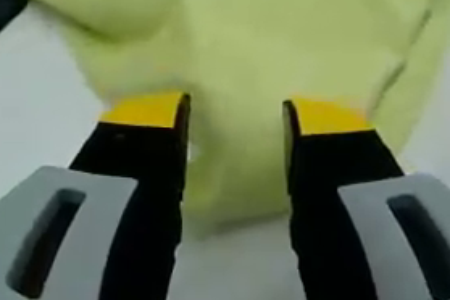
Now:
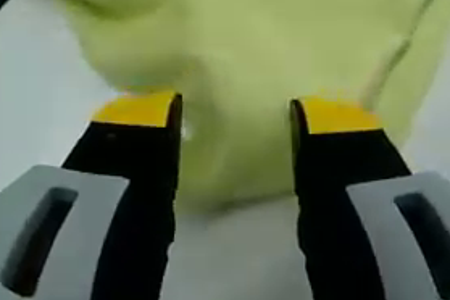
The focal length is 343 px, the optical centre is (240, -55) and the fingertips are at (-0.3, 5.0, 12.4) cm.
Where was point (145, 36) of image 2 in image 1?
[144, 60]
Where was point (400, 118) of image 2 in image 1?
[397, 135]
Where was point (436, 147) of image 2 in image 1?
[433, 160]
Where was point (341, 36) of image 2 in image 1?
[337, 58]
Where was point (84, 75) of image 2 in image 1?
[83, 97]
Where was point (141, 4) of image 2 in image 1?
[139, 28]
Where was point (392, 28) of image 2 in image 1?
[388, 49]
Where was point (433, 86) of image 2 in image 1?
[428, 103]
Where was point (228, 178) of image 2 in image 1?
[227, 198]
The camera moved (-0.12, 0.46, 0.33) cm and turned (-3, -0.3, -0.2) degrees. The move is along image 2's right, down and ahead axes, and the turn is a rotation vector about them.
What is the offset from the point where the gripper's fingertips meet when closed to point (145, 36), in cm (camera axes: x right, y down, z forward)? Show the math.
Match in image 1: (144, 60)
Lens distortion: too large to triangulate
Depth ≈ 16.2 cm
Right of the camera ≈ -4.7 cm
Down from the camera ≈ 4.5 cm
Offset = (right, down, depth) - fingertips = (-4.7, 4.5, 16.2) - (-0.3, 5.0, 12.4) = (-4.4, -0.5, 3.8) cm
Between the fingers? no
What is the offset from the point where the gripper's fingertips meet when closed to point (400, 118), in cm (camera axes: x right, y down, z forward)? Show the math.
Match in image 1: (397, 135)
Lens distortion: too large to triangulate
Depth ≈ 15.2 cm
Right of the camera ≈ 8.6 cm
Down from the camera ≈ 9.3 cm
Offset = (right, down, depth) - fingertips = (8.6, 9.3, 15.2) - (-0.3, 5.0, 12.4) = (8.9, 4.3, 2.8) cm
Between the fingers? no
